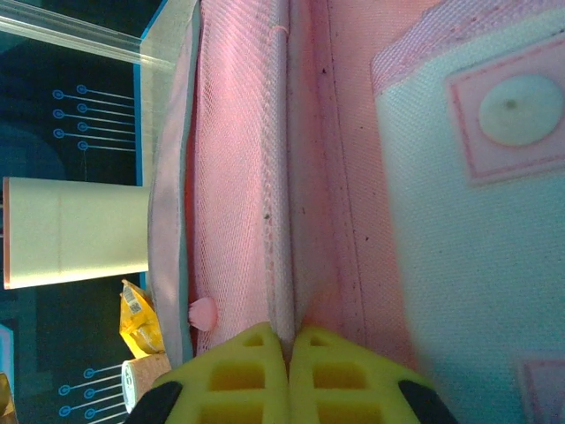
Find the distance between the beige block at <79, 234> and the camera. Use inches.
16.7 inches
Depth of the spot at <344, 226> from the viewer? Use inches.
4.1 inches
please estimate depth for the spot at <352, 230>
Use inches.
4.1 inches
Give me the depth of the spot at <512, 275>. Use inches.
2.9 inches
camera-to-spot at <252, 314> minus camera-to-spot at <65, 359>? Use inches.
-20.4 inches
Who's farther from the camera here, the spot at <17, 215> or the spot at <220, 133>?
The spot at <17, 215>
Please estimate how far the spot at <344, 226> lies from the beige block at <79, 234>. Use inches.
16.5 inches
